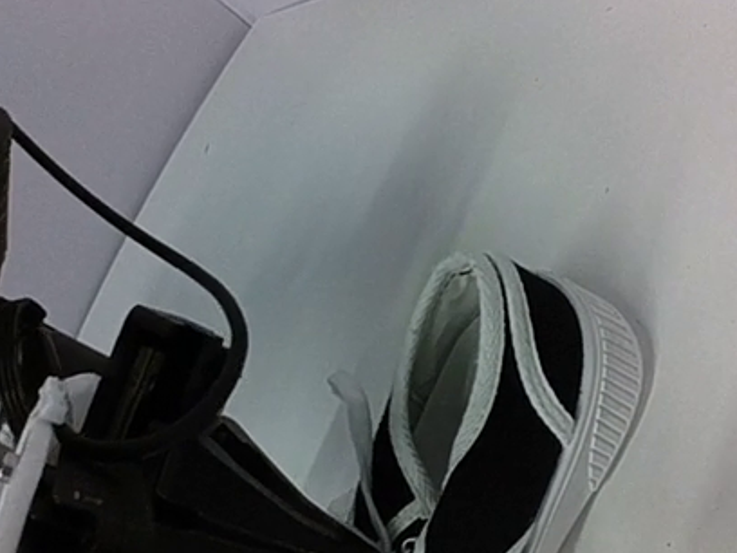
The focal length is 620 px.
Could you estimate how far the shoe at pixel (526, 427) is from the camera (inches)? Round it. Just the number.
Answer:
7
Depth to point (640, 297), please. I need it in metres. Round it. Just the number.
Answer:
0.24
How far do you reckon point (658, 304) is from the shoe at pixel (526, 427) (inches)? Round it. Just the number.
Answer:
4
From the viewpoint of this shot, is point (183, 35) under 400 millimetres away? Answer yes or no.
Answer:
no
